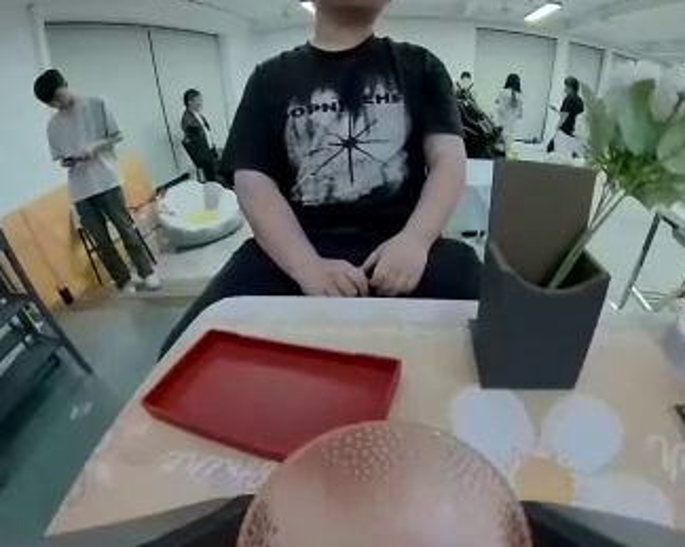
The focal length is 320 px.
**Question:** From this vantage point, how far off is the point at (x=172, y=127)?
**Answer:** The picture puts the point at (x=172, y=127) at a depth of 382.8 centimetres.

**Question:** What's the range from the camera to the point at (x=258, y=446)?
**Answer:** The estimated depth of the point at (x=258, y=446) from the camera is 19.3 centimetres.

**Question:** Which of these is closer to the viewer: the point at (x=360, y=338) or the point at (x=233, y=309)?
**Answer:** Comparing how far the point at (x=360, y=338) and the point at (x=233, y=309) are from the camera, the nearer is the point at (x=360, y=338).

**Question:** farther from camera: the point at (x=603, y=395) or the point at (x=451, y=288)?
**Answer:** Between the point at (x=603, y=395) and the point at (x=451, y=288), the one lying at greater depth is the point at (x=451, y=288).

